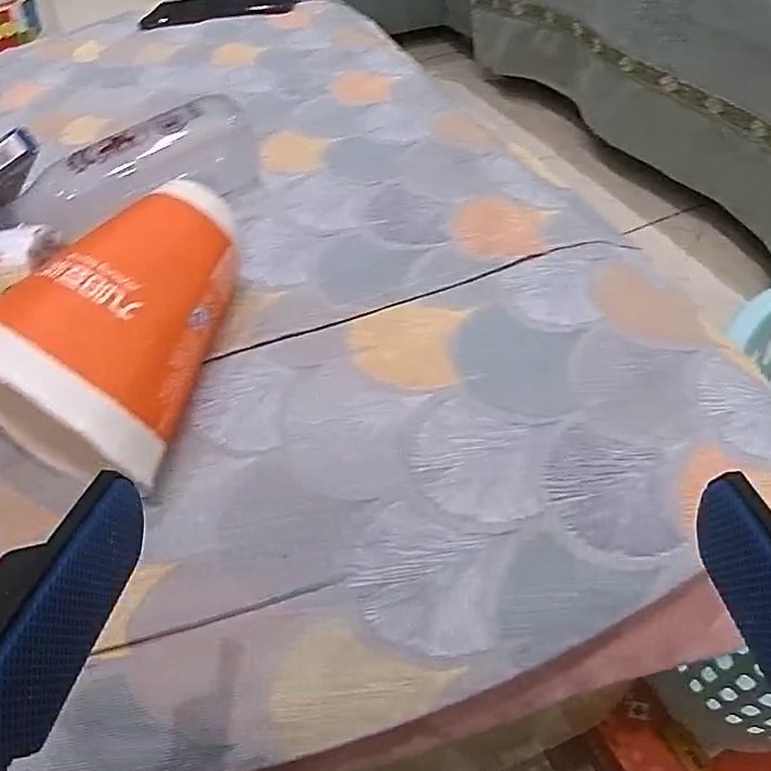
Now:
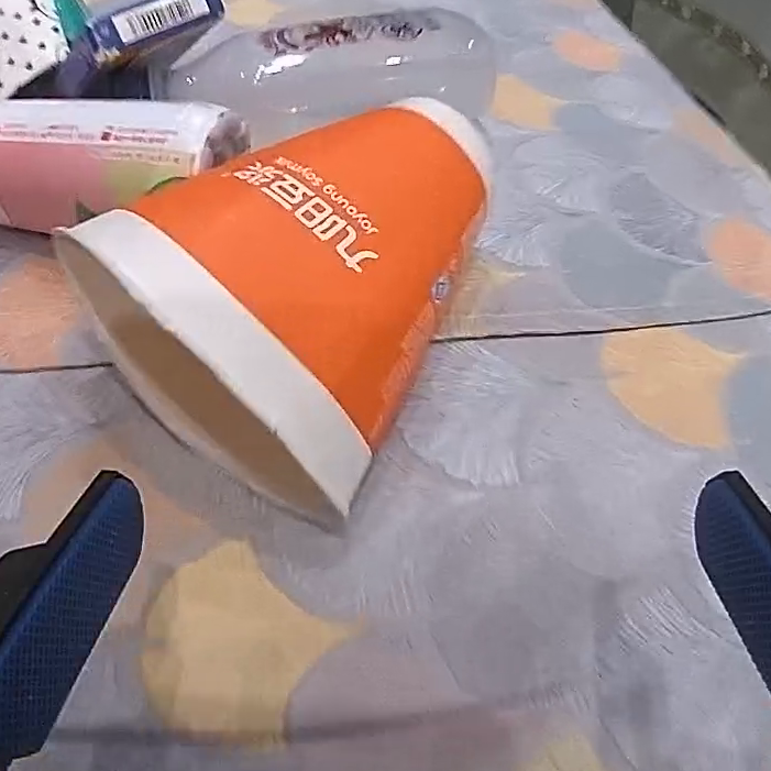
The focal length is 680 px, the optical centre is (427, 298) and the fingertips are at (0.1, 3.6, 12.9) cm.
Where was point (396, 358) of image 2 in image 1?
[167, 373]
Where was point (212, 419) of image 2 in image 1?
[62, 447]
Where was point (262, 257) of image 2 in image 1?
[66, 326]
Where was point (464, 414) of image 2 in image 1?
[239, 404]
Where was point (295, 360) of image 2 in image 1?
[98, 391]
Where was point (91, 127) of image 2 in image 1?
out of view
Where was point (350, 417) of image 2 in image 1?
[141, 422]
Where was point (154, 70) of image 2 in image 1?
out of view
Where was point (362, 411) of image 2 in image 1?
[149, 416]
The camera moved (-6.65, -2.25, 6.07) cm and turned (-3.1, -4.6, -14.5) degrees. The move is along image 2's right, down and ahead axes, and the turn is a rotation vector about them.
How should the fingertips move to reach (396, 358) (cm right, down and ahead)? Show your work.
Same point in image 1: (167, 373)
Lens distortion: too large to triangulate
Depth by eye: about 17.1 cm
Right of the camera = (x - centre x) * depth / focal length = (396 - 427) * 17.1 / 680 = -0.8 cm
Down from the camera = (y - centre y) * depth / focal length = (358 - 298) * 17.1 / 680 = 1.5 cm
Offset = (right, down, depth) - fingertips = (-0.8, 1.5, 17.1) - (0.1, 3.6, 12.9) = (-0.9, -2.1, 4.2) cm
Is that point where the fingertips would close? no
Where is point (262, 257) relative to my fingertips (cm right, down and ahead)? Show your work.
Same point in image 1: (66, 326)
Lens distortion: too large to triangulate
Depth by eye: about 15.6 cm
Right of the camera = (x - centre x) * depth / focal length = (262 - 427) * 15.6 / 680 = -3.8 cm
Down from the camera = (y - centre y) * depth / focal length = (257 - 298) * 15.6 / 680 = -0.9 cm
Offset = (right, down, depth) - fingertips = (-3.8, -0.9, 15.6) - (0.1, 3.6, 12.9) = (-3.9, -4.5, 2.7) cm
Is that point where the fingertips would close? no
